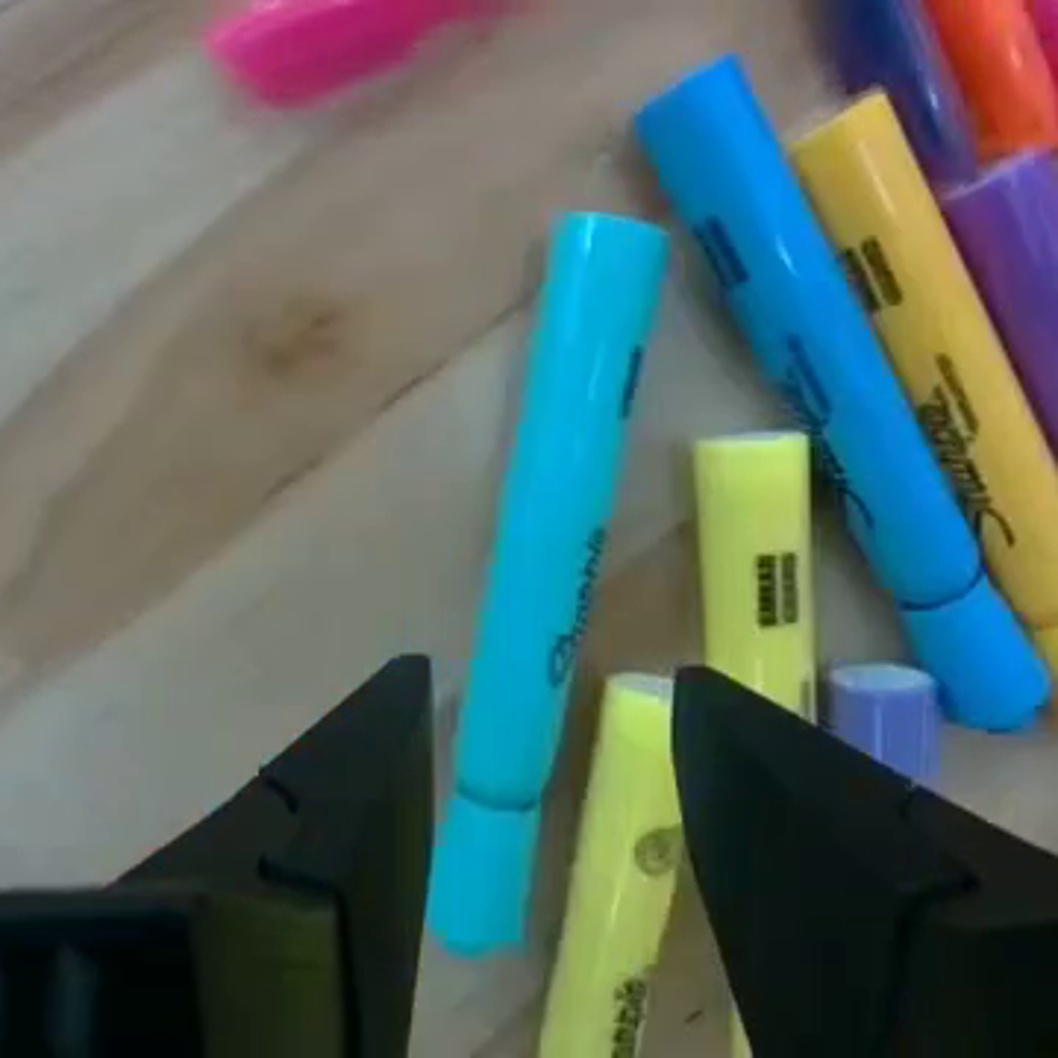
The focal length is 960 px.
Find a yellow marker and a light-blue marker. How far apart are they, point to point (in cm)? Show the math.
Yellow marker: at (859, 171), depth ~ 14.5 cm
Light-blue marker: at (598, 310), depth ~ 14.3 cm
Gap across the image ~ 4.6 cm
Depth gap = 14.5 - 14.3 = 0.2 cm
Straight-line distance = sqrt(gap across the image**2 + depth gap**2) = sqrt(4.6**2 + 0.2**2) = 4.6 cm
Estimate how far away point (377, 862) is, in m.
0.072
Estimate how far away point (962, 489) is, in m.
0.156
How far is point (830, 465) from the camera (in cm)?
15.5
